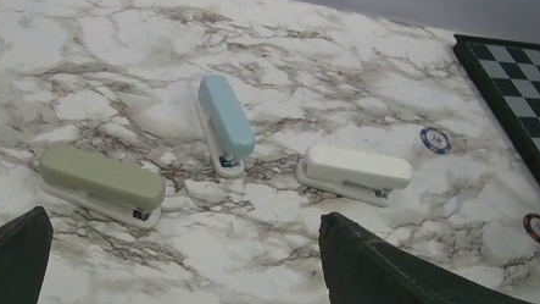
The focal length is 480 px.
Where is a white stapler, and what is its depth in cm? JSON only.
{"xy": [361, 176], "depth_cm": 45.8}
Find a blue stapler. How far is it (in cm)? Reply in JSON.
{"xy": [226, 125], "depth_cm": 44.2}
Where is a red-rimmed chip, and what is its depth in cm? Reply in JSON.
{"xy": [536, 225], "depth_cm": 53.1}
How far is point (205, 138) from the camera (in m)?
0.48
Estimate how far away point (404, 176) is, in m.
0.45
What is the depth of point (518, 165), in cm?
58.9
